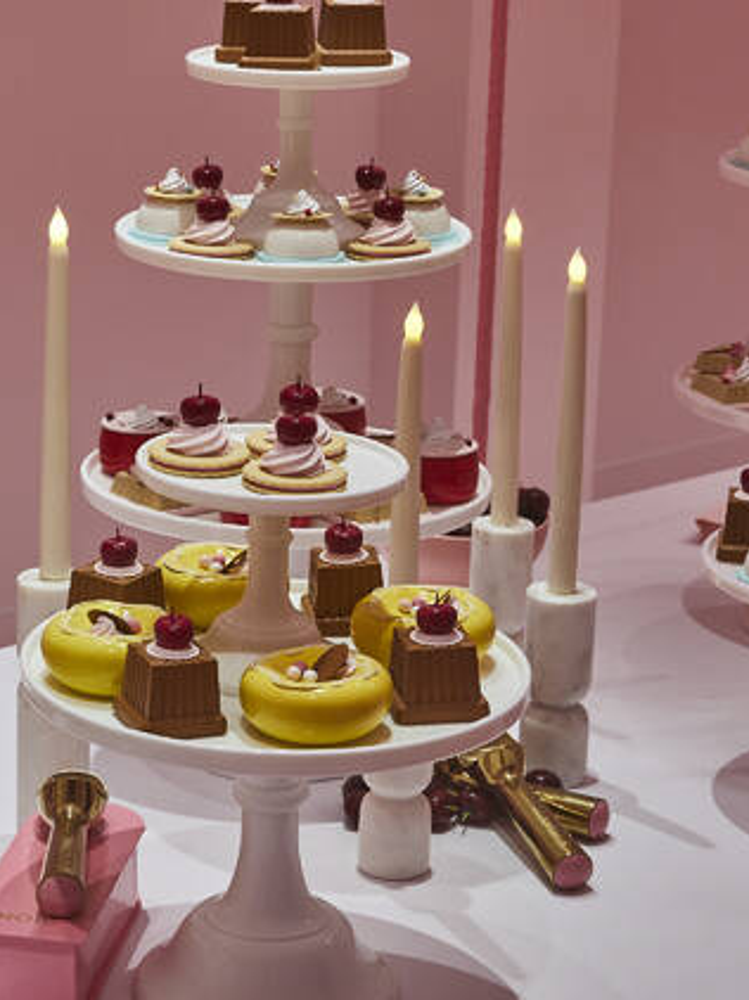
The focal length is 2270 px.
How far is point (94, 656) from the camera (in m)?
1.685
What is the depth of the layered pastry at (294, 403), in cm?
172.2
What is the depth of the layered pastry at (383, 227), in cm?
220.1
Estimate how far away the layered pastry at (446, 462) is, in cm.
228.1
